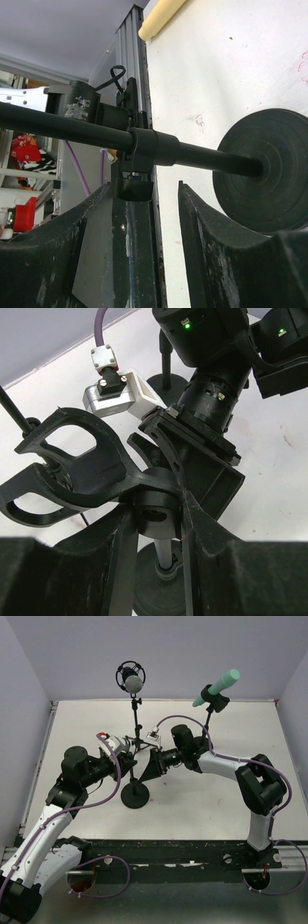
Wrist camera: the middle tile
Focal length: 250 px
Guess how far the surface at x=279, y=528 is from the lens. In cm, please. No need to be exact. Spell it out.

Thirty-nine centimetres

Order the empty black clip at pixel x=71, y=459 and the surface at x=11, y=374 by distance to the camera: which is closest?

The empty black clip at pixel x=71, y=459

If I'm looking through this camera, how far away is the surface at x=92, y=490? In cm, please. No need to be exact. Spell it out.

Eleven centimetres

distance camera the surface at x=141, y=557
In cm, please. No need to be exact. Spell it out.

Thirty-seven centimetres

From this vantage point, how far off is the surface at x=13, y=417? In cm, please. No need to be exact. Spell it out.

Twenty-seven centimetres

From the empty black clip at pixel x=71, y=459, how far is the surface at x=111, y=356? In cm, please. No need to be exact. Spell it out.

Thirteen centimetres

